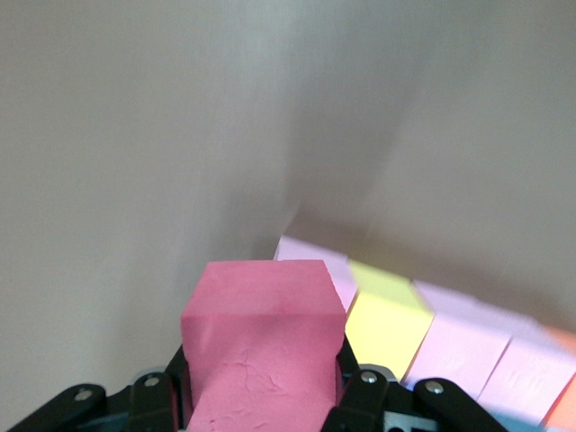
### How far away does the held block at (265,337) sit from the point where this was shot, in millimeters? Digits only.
122

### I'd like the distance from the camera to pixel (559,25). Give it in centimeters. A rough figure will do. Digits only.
26

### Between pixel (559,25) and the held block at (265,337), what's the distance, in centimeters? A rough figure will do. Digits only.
31

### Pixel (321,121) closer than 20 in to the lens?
yep

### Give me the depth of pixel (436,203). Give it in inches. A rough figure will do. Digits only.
12

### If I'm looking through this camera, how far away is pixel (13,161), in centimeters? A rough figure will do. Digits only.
29

